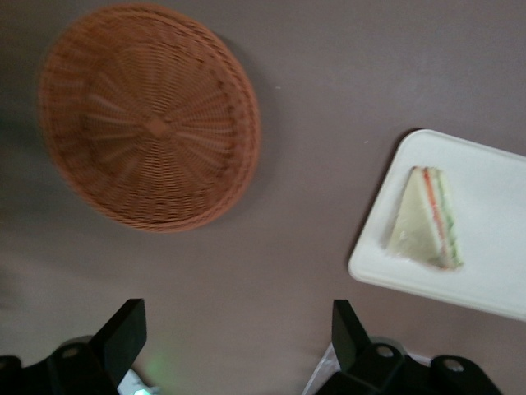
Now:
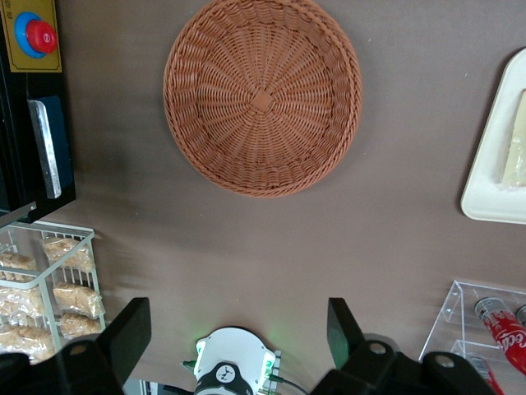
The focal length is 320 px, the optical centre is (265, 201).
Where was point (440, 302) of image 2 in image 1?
[321, 353]
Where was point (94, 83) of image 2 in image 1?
out of view
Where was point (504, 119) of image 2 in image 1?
[395, 191]
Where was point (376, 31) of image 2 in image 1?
[285, 80]
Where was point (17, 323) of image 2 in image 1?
out of view
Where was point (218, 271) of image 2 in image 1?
[94, 298]
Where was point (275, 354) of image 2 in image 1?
[153, 390]
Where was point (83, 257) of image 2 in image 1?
out of view
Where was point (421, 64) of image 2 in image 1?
[325, 123]
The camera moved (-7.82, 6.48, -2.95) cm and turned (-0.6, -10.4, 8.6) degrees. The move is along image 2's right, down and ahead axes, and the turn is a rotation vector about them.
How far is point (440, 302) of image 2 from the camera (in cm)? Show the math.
Same point in image 1: (321, 353)
Lens distortion: small
Corrected for the turn = (321, 353) rotated by (0.6, 10.4, -8.6) degrees = (407, 342)
Parallax in y = 342 - 302 = 40 px
Pixels from centre = 342 - 201 = 141 px
Depth = (focal length · move down - pixels from centre · move ahead) / parallax = (320 · 6.48 - 141 · (-2.95)) / 40 = (2073.6 - (-415.95)) / 40 = 2489.55 / 40 = 62.2 cm
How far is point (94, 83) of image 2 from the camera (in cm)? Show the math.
Same point in image 1: out of view, so can't triangulate
Depth ≈ 53.9 cm
